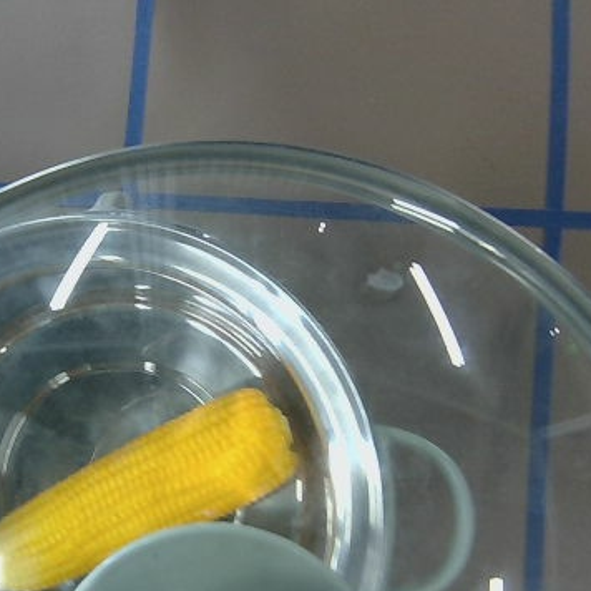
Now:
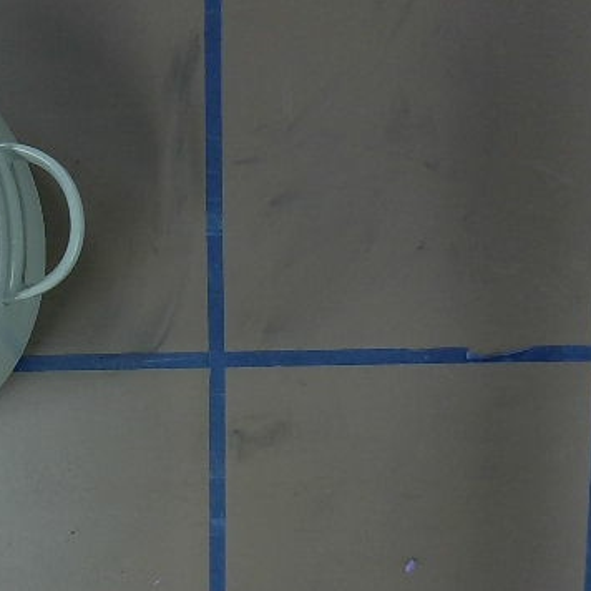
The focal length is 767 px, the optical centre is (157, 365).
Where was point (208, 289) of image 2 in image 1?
[519, 569]
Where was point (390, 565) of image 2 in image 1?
out of view
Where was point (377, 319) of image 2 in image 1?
out of view
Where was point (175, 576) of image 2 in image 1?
out of view
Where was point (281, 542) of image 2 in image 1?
out of view
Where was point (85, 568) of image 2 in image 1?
out of view
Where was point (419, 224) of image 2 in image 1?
out of view
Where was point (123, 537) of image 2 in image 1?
out of view
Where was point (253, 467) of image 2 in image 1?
out of view
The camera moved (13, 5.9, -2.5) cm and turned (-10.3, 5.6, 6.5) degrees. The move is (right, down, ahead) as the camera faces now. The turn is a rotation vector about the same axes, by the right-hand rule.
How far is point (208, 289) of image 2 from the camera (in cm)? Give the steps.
Same point in image 1: (519, 569)
Lens distortion: small
With the camera's turn undone = (519, 569) rotated by (10.3, -5.6, -6.5) degrees = (435, 387)
Disparity in x = 435 - 208 = 227 px
Pixels from centre = 435 - 157 = 278 px
Depth = (focal length * move right - pixels from centre * move ahead) / disparity = (767 * 13 - 278 * (-2.5)) / 227 = (9971 - (-695)) / 227 = 10666 / 227 = 47.0 cm
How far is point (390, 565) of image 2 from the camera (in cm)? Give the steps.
Same point in image 1: out of view, so can't triangulate
Estimated depth ≈ 48.6 cm
